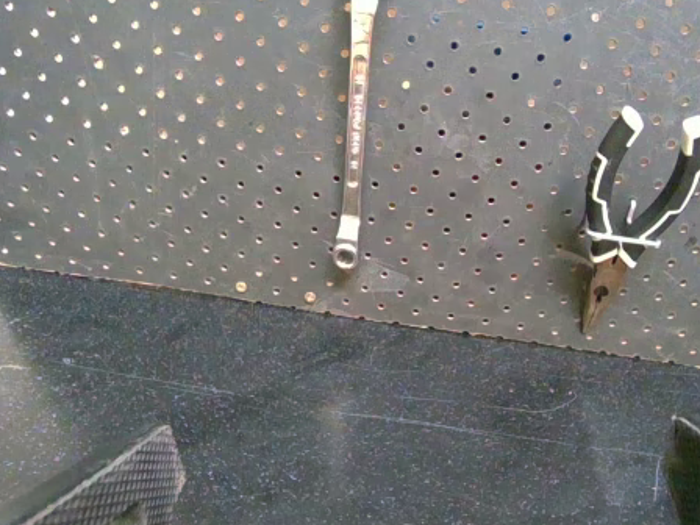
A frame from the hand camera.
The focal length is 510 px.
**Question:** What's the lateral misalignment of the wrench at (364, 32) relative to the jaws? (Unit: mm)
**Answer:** 42 millimeters left

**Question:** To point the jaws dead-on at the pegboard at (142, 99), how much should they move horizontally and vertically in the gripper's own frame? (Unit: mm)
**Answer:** 189 millimeters left, 25 millimeters up

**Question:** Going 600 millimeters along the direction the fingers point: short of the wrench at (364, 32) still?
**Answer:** No

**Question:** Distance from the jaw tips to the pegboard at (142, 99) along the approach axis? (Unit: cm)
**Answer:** 25.5 centimeters

